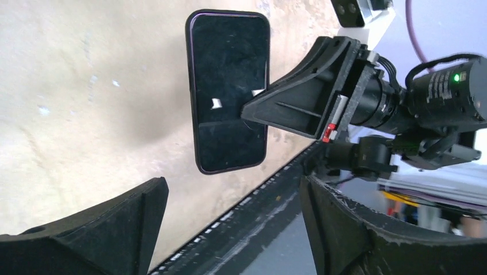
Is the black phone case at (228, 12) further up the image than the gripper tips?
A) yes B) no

A)

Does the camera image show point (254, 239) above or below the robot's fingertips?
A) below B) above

A)

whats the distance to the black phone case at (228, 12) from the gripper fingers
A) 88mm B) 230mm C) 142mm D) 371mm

C)

